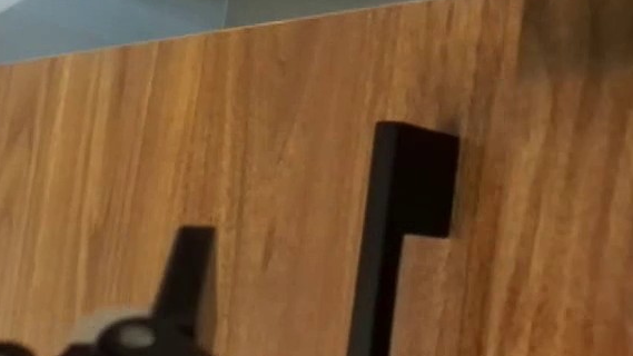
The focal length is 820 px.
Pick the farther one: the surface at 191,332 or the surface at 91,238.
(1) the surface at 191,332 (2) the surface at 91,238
2

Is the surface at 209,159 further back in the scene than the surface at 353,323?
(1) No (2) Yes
2

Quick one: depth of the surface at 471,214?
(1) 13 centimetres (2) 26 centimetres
2

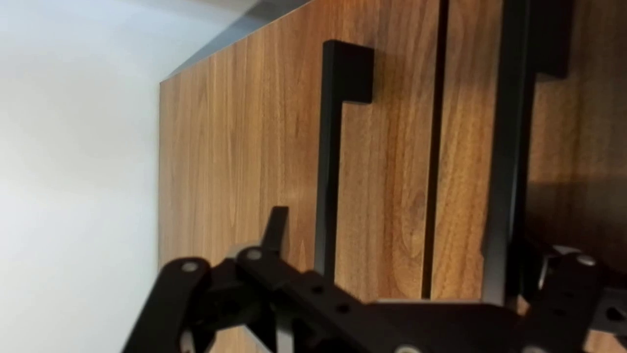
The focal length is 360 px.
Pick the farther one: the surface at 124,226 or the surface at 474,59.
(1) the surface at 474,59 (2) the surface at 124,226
2

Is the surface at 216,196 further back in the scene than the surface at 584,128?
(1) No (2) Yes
2

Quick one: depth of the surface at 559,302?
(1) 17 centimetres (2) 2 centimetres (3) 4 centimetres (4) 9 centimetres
4

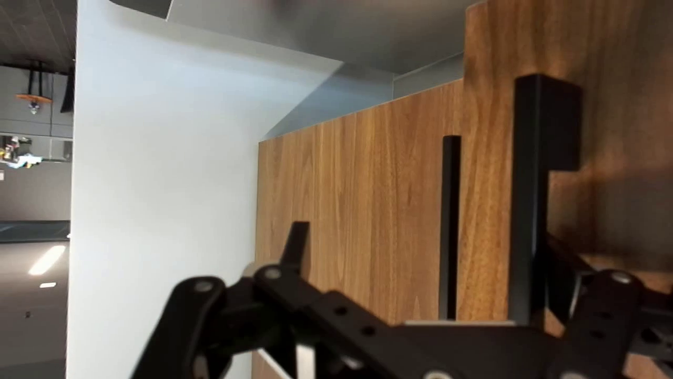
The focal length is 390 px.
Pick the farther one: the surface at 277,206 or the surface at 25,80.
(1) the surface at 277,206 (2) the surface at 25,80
2

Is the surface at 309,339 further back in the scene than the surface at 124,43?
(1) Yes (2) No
2

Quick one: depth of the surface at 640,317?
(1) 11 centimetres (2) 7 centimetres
1

